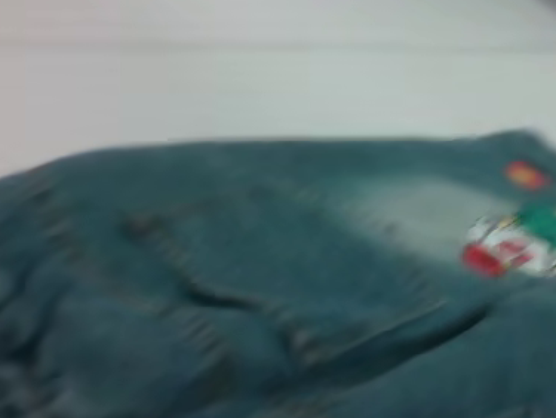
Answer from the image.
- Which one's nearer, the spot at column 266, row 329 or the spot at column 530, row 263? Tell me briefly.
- Going with the spot at column 266, row 329.
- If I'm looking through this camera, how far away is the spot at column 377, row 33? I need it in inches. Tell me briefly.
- 30 in or so.
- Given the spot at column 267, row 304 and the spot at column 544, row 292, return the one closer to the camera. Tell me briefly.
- The spot at column 267, row 304 is nearer the lens.
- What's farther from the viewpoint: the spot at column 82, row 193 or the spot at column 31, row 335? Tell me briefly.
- The spot at column 82, row 193 is further.
